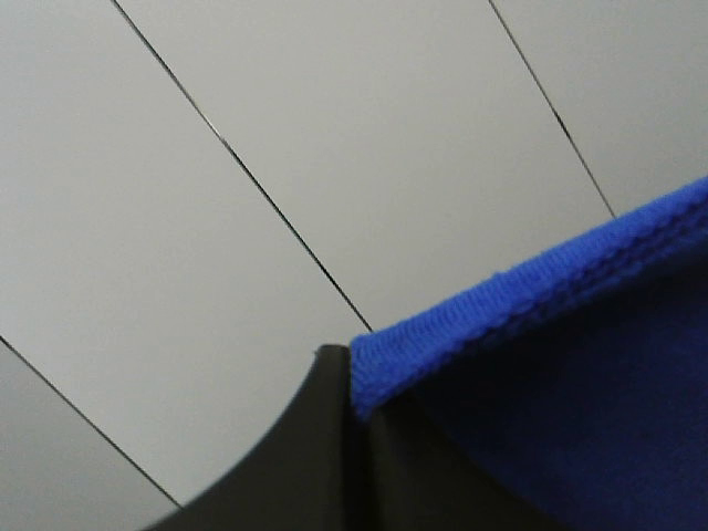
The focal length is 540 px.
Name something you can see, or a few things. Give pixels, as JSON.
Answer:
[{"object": "towel", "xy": [575, 377]}]

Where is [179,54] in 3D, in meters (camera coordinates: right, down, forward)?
(-0.220, -0.238, 0.702)

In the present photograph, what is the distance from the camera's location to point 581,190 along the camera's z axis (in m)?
0.831

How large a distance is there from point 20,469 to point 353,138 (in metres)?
0.615

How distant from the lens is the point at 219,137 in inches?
28.60

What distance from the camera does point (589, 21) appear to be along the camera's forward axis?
766 mm

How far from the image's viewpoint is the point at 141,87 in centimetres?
68.9

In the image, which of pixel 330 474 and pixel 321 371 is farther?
pixel 321 371

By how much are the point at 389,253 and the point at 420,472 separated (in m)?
0.739

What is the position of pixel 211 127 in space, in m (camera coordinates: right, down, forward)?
(-0.184, -0.149, 0.719)

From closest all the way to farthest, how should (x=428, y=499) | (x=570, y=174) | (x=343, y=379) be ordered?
(x=428, y=499)
(x=343, y=379)
(x=570, y=174)

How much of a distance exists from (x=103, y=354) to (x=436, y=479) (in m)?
0.761

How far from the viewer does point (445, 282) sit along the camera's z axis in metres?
0.833

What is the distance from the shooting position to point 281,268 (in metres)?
0.766

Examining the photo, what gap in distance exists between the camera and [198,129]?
70.9 centimetres

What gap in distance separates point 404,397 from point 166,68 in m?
0.691

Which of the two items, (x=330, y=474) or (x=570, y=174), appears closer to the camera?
(x=330, y=474)

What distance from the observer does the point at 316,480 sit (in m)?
0.069
